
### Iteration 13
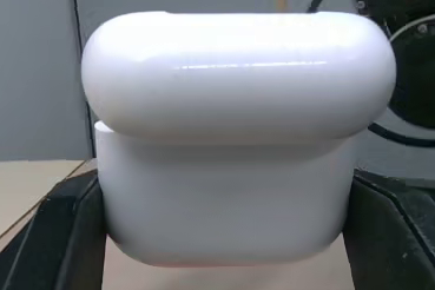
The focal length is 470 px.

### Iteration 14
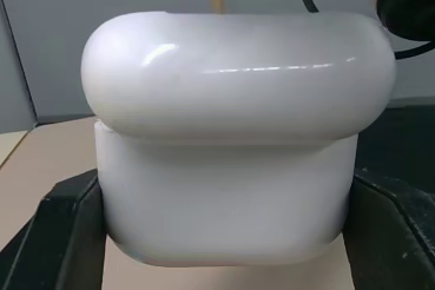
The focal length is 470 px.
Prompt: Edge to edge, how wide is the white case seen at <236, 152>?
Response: 47mm, roughly.

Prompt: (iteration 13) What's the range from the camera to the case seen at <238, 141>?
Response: Around 75mm.

